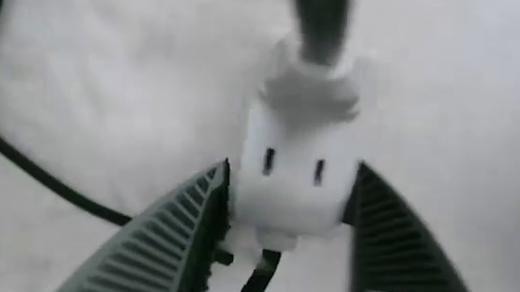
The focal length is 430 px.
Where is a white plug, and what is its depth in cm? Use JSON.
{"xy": [300, 156], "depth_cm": 10.9}
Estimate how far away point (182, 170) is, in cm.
13.0
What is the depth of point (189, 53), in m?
0.118
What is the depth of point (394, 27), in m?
0.114
